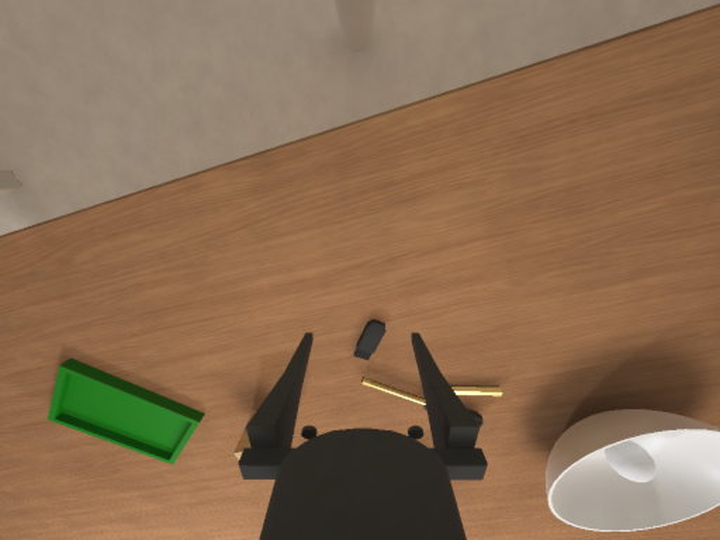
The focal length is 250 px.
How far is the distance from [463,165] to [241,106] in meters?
0.862

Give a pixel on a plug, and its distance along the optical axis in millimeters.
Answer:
[370,339], 246 millimeters

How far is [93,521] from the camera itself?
43.7 centimetres

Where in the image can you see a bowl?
(625, 499)

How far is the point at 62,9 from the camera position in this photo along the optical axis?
700 millimetres

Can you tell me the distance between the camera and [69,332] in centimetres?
26.3

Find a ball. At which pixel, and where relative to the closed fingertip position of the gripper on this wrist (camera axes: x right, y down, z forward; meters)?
[632,461], offset (0.293, 0.167, 0.116)

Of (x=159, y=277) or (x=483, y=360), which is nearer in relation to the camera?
(x=159, y=277)

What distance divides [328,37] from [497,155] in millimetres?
799

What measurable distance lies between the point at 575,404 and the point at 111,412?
0.550 metres

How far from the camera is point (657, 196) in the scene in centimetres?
19.2

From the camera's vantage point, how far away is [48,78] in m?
0.768

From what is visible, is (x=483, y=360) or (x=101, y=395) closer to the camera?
(x=483, y=360)

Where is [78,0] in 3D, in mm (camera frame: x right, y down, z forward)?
(-771, -736, 692)

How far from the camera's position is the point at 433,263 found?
219 millimetres

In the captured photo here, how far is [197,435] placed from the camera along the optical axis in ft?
1.079

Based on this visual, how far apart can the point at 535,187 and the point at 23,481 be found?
78.2 centimetres

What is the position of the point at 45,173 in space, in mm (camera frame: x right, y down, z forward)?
(-1100, -337, 885)

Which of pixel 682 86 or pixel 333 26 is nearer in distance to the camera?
pixel 682 86

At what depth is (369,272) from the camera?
22.4cm

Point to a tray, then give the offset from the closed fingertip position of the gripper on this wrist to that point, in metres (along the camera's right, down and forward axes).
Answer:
[121,412], offset (-0.293, 0.134, 0.152)
